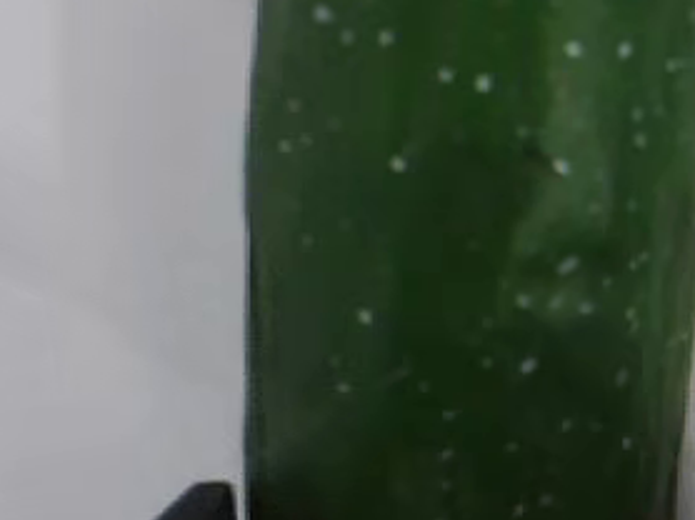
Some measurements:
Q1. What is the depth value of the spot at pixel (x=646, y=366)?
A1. ~0.106 m.

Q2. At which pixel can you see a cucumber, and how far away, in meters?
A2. (x=486, y=328), 0.101 m

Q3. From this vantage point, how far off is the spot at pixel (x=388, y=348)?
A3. ~0.103 m.

